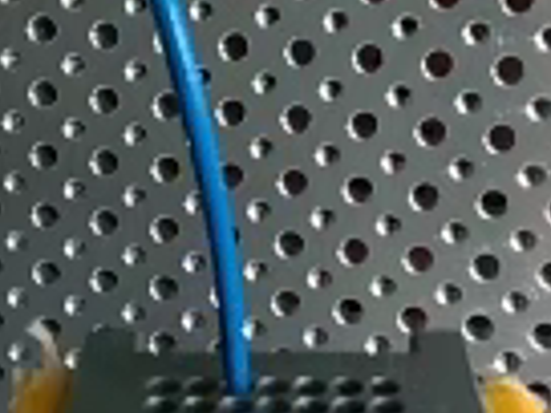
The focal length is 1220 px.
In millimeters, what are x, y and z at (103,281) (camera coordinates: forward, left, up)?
(399, 57, -25)

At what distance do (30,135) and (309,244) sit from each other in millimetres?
95

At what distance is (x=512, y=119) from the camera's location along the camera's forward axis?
1.158ft

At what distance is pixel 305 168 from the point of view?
0.369 meters

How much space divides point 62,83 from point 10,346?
95 millimetres

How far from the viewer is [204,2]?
36.3cm

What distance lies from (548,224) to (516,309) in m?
0.030

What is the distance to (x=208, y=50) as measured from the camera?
364mm

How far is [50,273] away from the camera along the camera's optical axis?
402 millimetres

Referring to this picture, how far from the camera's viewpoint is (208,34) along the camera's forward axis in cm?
36.2

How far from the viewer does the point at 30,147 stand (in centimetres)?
38.5

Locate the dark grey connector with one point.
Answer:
(277,410)

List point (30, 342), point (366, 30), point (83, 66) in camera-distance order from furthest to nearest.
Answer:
point (30, 342), point (83, 66), point (366, 30)

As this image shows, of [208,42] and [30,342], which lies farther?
[30,342]

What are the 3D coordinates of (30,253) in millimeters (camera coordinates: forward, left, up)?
(397, 80, -15)

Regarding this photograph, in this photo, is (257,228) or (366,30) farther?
(257,228)

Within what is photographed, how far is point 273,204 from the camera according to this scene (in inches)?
14.77
